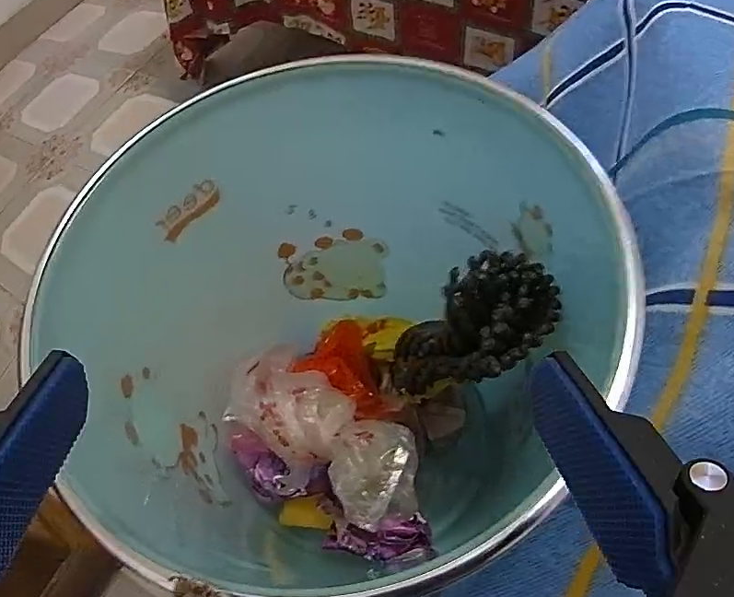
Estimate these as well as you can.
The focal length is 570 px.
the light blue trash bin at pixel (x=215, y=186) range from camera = 27.0 centimetres
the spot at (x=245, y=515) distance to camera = 29.7 centimetres
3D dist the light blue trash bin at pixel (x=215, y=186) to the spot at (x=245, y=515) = 18.0 centimetres
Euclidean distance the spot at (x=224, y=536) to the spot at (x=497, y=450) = 17.6 centimetres
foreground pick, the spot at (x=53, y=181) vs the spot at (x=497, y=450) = The spot at (x=497, y=450)
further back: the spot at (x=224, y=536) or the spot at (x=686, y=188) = The spot at (x=224, y=536)
